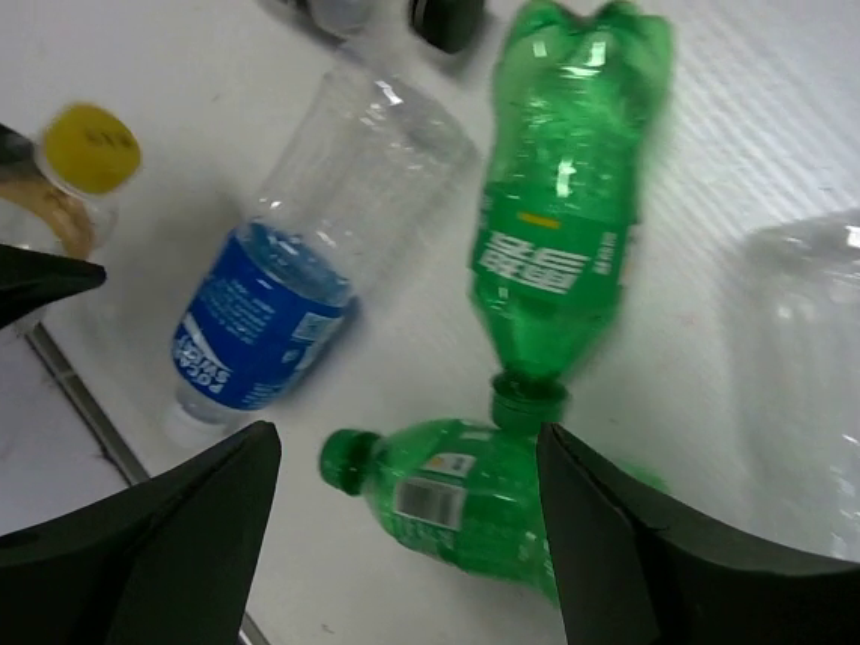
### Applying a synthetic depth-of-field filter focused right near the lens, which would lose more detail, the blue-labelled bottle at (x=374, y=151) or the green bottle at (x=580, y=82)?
the blue-labelled bottle

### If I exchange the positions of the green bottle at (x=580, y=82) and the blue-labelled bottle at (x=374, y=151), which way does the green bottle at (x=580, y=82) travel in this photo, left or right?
left

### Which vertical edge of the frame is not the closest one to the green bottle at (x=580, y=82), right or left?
left

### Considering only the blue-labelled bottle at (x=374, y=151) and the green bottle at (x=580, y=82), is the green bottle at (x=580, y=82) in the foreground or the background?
the foreground

